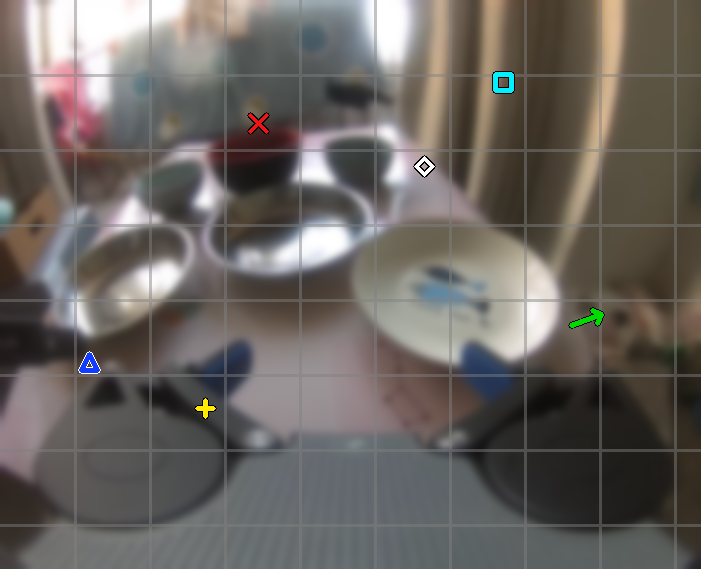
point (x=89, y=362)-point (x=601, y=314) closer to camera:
point (x=89, y=362)
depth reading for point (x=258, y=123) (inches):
71.9
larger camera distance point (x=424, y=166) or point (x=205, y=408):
point (x=424, y=166)
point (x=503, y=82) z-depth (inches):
26.3
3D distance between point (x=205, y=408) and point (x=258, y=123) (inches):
82.2
